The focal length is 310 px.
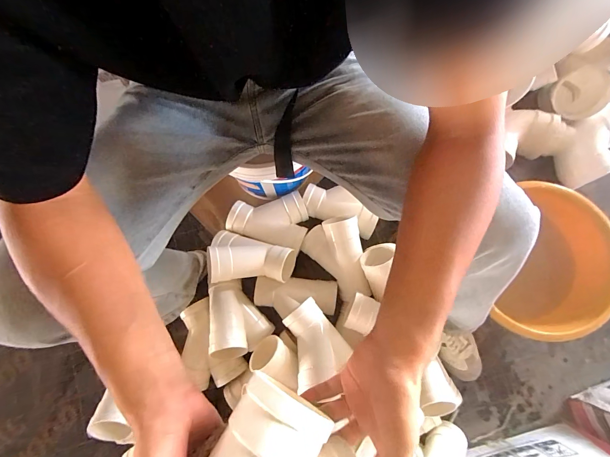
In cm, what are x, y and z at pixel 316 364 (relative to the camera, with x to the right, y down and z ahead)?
(2.2, 26.1, 60.3)

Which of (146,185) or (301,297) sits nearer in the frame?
(146,185)

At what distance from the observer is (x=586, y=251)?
748 millimetres

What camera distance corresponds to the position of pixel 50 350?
812mm

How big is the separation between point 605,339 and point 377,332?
0.862 meters

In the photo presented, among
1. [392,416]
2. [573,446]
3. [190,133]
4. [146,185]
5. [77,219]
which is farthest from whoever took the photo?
[573,446]

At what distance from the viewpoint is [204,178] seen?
0.463 meters

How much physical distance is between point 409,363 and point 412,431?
0.167 feet

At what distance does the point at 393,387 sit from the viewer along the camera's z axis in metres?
0.271

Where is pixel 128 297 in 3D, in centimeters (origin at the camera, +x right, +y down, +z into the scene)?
(-17.0, 6.7, 30.2)

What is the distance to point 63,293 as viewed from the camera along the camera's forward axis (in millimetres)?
277

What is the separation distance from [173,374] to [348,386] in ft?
0.586

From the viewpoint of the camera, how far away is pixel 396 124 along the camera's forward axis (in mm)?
395

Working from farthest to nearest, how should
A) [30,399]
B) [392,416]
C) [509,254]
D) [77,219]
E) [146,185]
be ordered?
[30,399]
[146,185]
[509,254]
[77,219]
[392,416]

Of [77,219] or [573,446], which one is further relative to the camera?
[573,446]

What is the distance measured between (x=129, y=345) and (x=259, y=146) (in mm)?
335

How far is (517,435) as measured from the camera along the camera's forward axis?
0.729 meters

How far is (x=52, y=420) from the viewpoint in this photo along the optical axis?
77.7cm

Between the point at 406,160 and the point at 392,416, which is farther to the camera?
the point at 406,160

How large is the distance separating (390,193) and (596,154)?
73.6 cm

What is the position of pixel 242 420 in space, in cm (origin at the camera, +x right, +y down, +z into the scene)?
(-5.0, 15.5, 25.3)

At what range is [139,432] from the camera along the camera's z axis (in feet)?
0.851

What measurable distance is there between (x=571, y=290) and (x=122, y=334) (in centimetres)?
93.8
